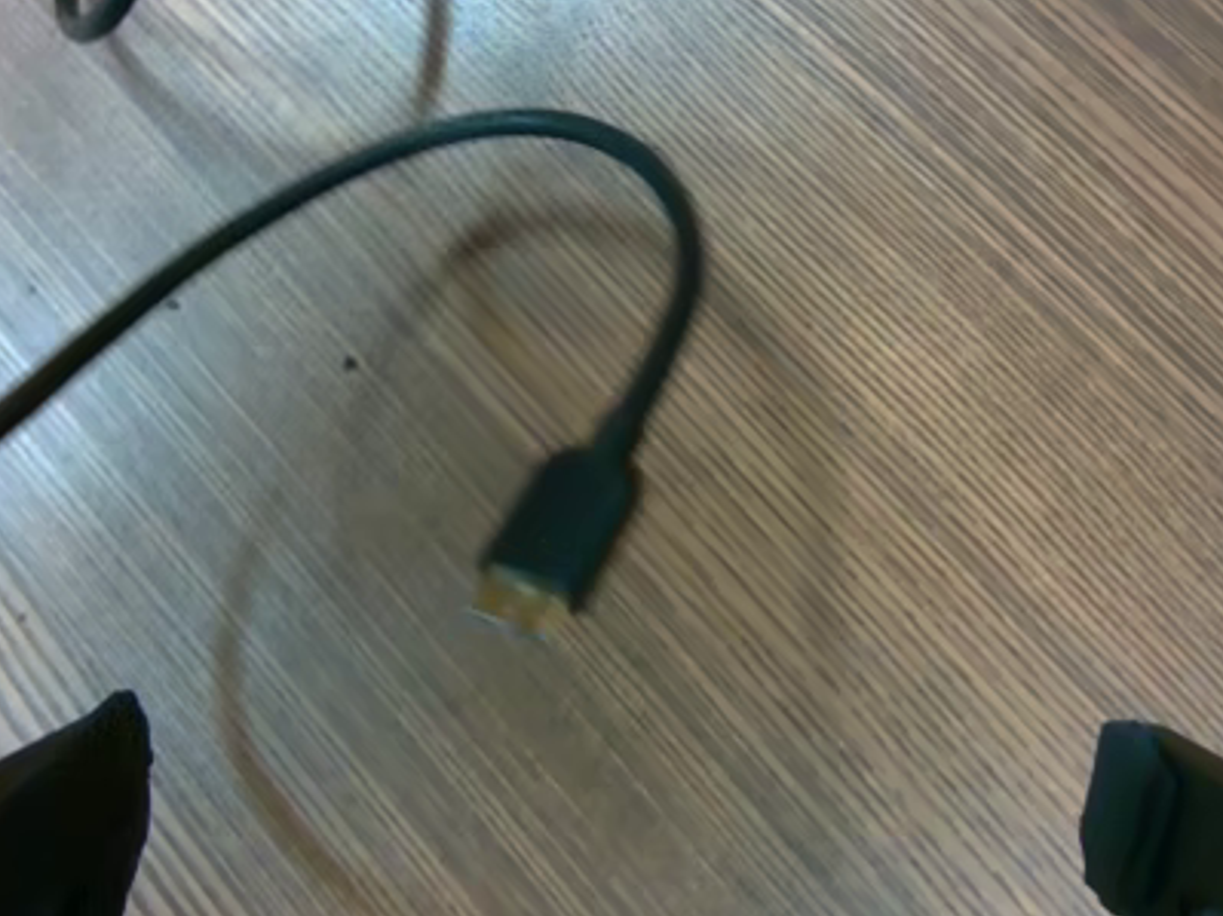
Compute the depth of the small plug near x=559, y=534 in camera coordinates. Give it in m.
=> 0.222 meters
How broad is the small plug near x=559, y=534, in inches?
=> 0.9 inches
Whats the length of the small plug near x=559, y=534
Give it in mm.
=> 44 millimeters
